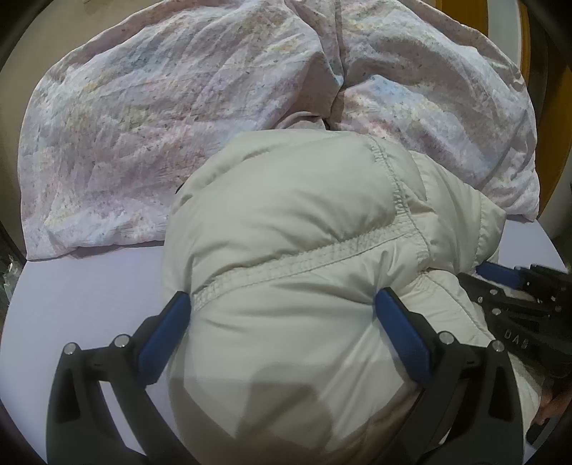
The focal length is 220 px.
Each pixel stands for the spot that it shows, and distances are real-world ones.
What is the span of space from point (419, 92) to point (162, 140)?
0.308m

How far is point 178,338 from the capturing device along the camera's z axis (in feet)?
0.291

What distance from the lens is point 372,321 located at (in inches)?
4.08

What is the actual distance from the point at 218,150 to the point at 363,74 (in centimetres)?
19.6

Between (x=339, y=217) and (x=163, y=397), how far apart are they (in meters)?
0.184

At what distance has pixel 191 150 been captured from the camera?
19.4cm

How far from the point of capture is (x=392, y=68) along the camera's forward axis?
18.8cm

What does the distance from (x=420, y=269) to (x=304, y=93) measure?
20.6 cm

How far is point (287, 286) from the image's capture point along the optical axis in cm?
9.7

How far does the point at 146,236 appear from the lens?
21.5cm

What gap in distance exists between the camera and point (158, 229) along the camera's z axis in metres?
0.215

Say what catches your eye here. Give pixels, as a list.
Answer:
- pale grey puffer jacket (297, 222)

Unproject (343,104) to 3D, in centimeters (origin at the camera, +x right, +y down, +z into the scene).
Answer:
(7.0, -15.6, 22.6)

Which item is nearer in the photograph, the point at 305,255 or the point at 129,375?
the point at 129,375

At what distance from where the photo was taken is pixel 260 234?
0.104 m

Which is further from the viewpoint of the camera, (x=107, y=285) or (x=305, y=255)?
(x=107, y=285)

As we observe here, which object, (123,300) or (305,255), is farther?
(123,300)

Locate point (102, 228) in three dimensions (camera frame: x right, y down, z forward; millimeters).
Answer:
(-225, -8, 203)
